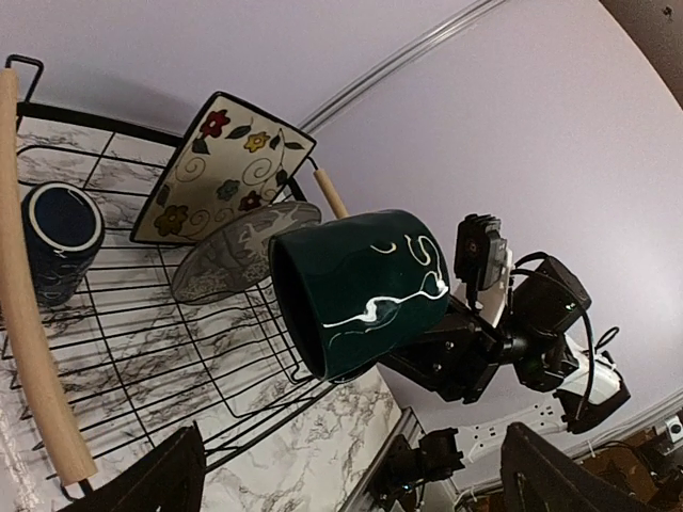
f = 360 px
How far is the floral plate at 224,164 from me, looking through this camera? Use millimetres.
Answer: approx. 419 millimetres
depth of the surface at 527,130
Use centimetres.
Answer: approx. 67.9 centimetres
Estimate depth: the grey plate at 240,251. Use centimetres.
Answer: approx. 44.5 centimetres
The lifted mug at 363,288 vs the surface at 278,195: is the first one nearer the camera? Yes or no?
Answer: yes
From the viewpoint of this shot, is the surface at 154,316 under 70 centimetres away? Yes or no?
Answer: yes
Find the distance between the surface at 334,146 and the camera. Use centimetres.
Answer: approx. 86.2 centimetres
